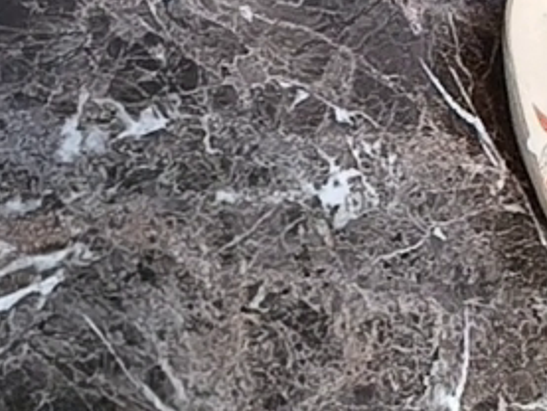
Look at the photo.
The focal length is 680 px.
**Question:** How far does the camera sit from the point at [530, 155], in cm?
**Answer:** Depth: 33.9 cm.

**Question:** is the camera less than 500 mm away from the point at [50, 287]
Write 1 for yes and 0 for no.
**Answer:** 1

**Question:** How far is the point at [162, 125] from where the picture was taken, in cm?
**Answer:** Roughly 24.7 cm from the viewpoint.

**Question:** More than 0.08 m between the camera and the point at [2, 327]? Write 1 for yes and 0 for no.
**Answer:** 1

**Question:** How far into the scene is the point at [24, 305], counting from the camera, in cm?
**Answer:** Around 20.7 cm.

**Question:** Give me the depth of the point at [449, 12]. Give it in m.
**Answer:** I'd say 0.360 m.

